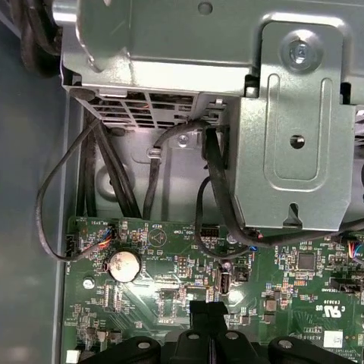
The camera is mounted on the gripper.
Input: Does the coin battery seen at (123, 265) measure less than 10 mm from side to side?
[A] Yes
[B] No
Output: [B]
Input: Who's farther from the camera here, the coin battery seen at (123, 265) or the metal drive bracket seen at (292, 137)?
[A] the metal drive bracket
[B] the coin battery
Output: [B]
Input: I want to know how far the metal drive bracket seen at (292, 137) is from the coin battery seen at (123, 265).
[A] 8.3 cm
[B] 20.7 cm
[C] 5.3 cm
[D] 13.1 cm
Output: [D]
